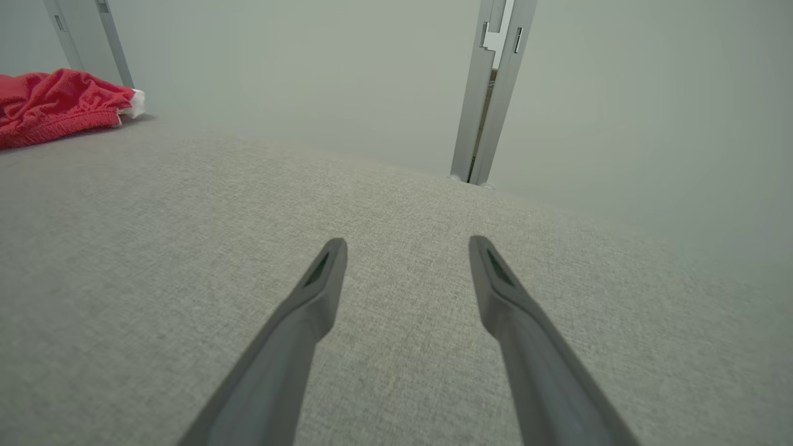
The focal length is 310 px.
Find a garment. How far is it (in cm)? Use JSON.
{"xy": [59, 102], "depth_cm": 30.9}
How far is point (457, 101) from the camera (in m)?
0.553
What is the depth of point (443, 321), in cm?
15.1
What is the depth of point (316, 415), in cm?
11.2
